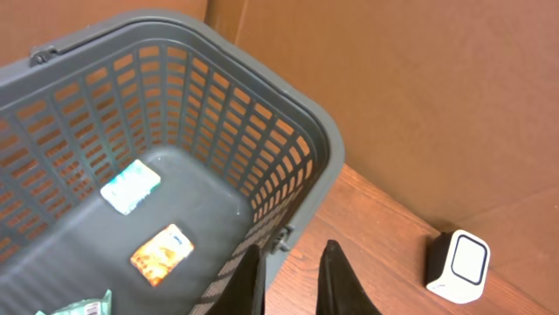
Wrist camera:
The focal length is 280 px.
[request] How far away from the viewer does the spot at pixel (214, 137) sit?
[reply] 455 mm
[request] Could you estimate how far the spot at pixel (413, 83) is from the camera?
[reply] 495 mm
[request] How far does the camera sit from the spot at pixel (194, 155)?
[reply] 516 mm
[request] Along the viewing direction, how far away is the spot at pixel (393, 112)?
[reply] 549 mm
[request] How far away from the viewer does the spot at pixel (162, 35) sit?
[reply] 344 mm
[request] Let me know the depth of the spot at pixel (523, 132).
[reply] 449 mm
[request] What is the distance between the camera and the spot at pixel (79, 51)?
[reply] 281 mm
